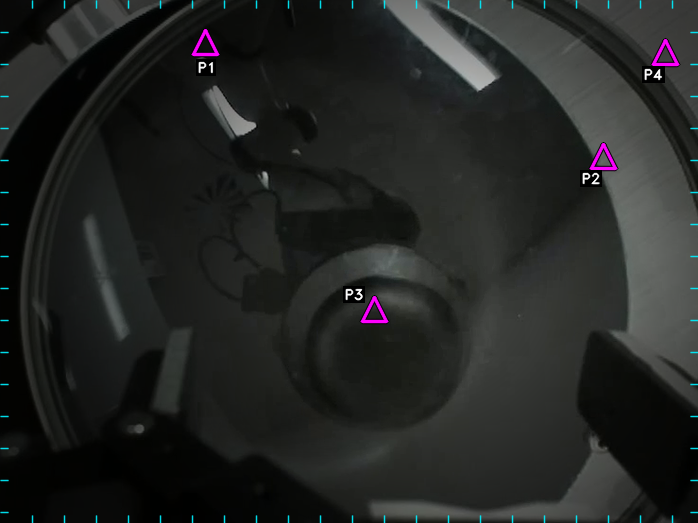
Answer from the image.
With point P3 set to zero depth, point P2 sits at 155 mm.
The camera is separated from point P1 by 241 mm.
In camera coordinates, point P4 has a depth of 364 mm.
